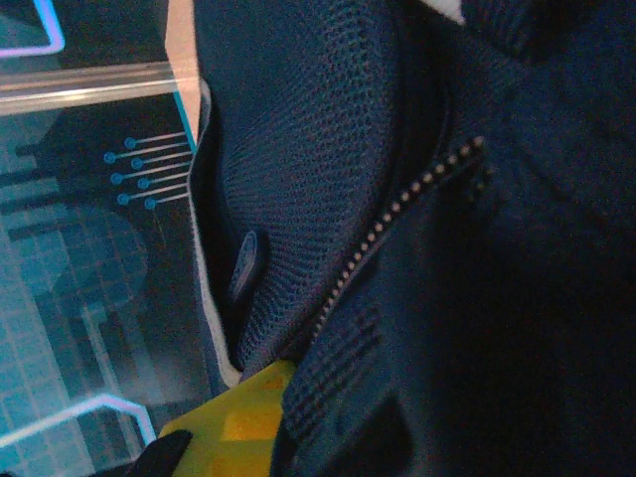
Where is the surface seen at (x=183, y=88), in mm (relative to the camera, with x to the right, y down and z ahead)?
(-210, -237, 596)

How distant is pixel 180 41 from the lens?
1.742 feet

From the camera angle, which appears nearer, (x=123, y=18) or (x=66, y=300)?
(x=123, y=18)

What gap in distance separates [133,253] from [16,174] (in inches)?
8.30

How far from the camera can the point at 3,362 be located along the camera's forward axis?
0.582 m

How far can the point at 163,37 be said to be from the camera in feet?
1.980

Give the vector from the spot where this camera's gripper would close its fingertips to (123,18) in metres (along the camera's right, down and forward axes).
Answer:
(-0.273, -0.346, 0.442)

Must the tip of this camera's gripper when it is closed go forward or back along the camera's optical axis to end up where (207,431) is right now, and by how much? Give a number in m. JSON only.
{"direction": "back", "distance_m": 0.030}

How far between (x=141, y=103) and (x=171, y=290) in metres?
0.336

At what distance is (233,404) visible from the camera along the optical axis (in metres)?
0.071

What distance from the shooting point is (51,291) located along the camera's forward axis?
614 millimetres

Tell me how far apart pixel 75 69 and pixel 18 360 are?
18.24 inches

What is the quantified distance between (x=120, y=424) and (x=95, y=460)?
61 millimetres

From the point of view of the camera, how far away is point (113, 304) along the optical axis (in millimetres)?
649

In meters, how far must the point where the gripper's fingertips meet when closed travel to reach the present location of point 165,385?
0.671

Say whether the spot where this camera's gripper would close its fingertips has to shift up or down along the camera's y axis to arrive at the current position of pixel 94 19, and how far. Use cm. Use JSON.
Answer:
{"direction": "up", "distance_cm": 33.6}

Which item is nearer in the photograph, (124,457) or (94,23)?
(94,23)

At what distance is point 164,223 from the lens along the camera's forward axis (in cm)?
69.1

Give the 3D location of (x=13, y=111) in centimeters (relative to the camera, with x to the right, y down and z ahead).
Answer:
(-48.0, -20.5, 60.4)

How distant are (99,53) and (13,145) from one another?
7.88 inches

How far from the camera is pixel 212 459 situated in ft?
0.187

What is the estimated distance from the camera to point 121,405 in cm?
64.0

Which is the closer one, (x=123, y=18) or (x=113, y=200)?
(x=123, y=18)

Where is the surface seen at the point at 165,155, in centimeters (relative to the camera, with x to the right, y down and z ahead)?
(-27.7, -15.7, 69.8)

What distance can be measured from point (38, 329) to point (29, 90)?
372 millimetres
